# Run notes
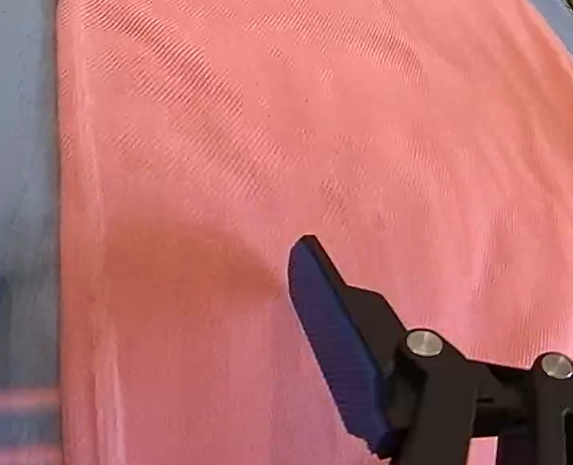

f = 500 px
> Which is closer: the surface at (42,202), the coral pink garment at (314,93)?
surface at (42,202)
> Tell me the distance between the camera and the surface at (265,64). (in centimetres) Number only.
17
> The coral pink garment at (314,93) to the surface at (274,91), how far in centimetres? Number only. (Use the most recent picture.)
2
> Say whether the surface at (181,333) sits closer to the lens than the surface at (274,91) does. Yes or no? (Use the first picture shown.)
Yes
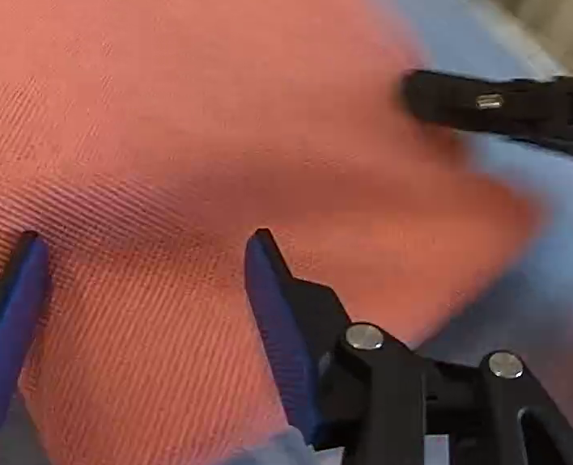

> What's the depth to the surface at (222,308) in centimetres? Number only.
12
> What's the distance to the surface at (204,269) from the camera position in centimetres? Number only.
13
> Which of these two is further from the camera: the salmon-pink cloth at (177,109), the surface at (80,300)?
salmon-pink cloth at (177,109)
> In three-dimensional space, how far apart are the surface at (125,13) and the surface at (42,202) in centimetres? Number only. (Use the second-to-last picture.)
8
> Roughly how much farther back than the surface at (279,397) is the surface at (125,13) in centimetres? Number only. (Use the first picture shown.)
4
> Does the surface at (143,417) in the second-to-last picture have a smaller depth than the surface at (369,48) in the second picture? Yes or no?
Yes
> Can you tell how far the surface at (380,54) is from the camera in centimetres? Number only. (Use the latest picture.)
22
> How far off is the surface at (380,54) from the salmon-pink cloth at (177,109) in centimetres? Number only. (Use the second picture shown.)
11
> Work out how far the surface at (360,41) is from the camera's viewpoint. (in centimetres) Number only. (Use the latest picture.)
22
